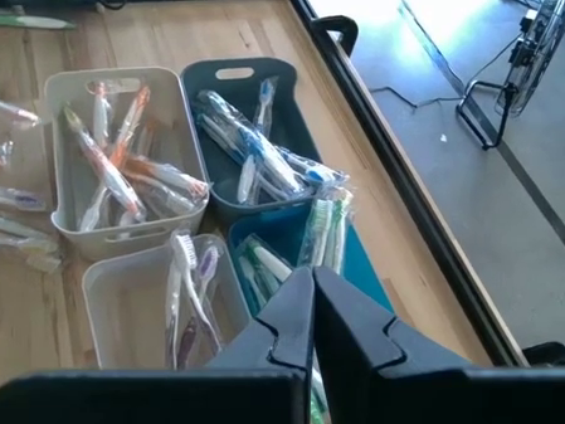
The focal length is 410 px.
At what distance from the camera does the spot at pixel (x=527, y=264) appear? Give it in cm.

157.2cm

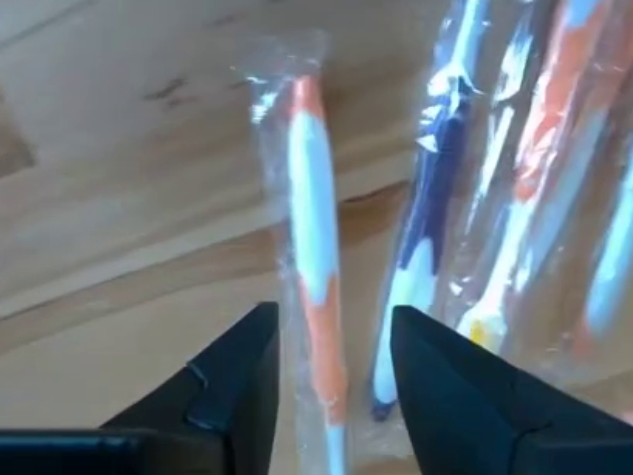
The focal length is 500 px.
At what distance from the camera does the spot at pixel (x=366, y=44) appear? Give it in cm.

15.0cm

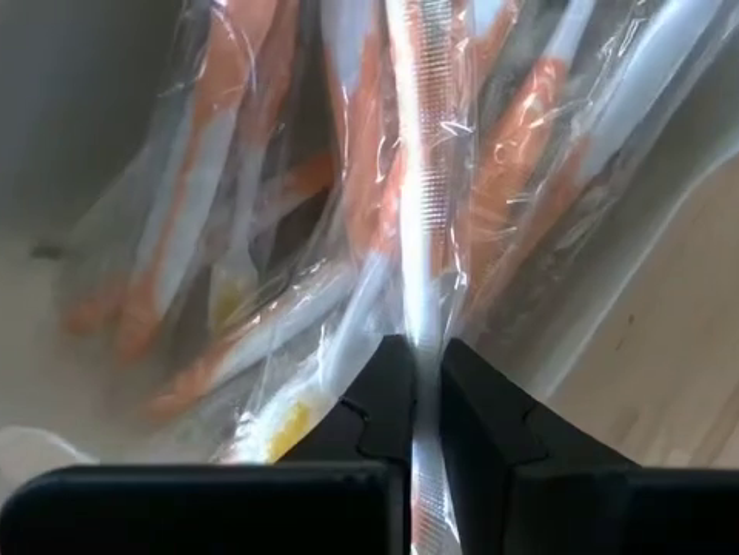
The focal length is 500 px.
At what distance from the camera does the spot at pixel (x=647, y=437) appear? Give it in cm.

19.2cm

